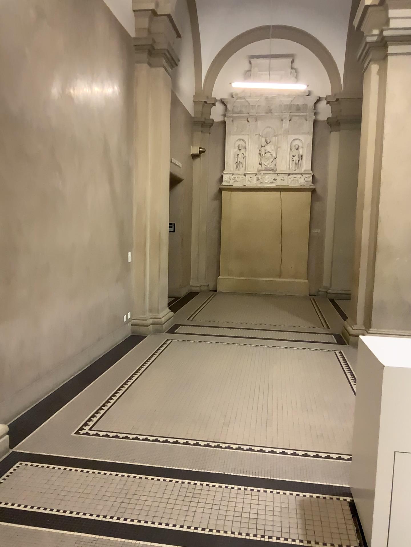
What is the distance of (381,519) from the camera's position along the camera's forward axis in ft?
7.41

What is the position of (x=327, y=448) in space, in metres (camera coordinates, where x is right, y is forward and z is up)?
(0.90, 3.33, -1.32)

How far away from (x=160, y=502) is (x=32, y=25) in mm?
3776

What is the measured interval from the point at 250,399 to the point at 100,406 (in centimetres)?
136

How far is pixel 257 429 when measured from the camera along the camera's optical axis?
11.9 ft

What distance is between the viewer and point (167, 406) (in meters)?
4.06

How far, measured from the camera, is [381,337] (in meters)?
2.52

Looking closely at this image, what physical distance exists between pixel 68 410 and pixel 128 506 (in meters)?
1.48

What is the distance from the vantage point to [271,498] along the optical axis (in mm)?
2713

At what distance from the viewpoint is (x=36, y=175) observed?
3930 millimetres

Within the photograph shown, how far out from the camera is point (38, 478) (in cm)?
287

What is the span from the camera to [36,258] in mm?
3994

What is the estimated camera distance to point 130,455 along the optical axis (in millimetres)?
3197

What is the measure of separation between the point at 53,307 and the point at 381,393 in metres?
3.16

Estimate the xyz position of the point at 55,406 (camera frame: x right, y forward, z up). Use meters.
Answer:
(-1.29, 3.96, -1.20)

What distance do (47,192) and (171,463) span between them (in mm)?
2564

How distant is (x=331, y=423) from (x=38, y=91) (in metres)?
3.75

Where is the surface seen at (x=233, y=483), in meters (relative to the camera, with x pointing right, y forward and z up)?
(0.18, 2.86, -1.35)
